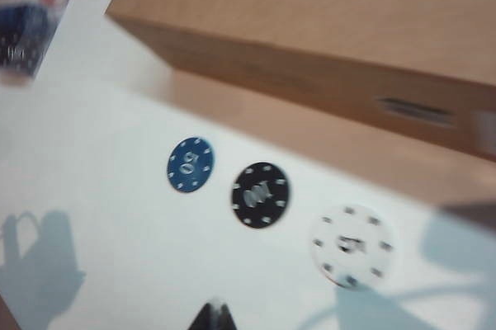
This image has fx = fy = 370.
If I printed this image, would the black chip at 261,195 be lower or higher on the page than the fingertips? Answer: higher
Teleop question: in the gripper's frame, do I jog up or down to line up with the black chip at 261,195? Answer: down
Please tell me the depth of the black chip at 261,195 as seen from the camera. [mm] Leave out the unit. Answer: 217
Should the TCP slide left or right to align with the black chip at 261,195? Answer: right
